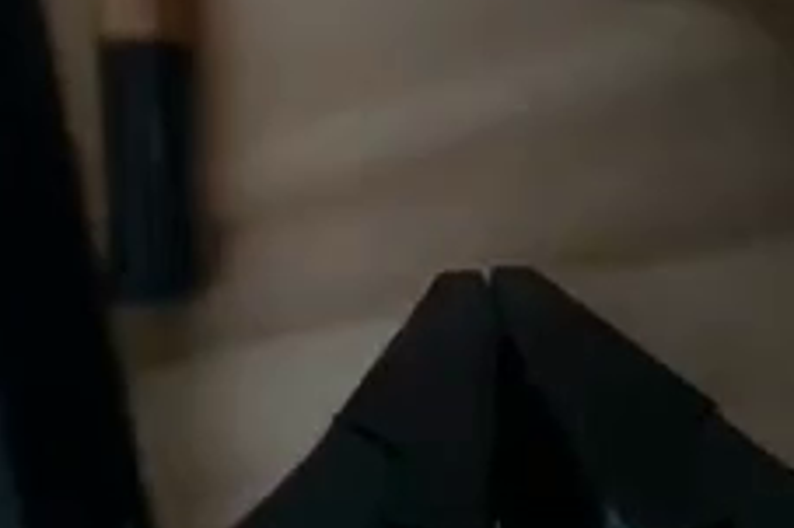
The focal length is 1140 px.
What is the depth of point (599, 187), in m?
0.11
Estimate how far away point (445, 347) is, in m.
0.09
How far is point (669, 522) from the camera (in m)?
0.06
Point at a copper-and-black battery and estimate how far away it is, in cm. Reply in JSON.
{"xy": [145, 15], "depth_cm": 13.1}
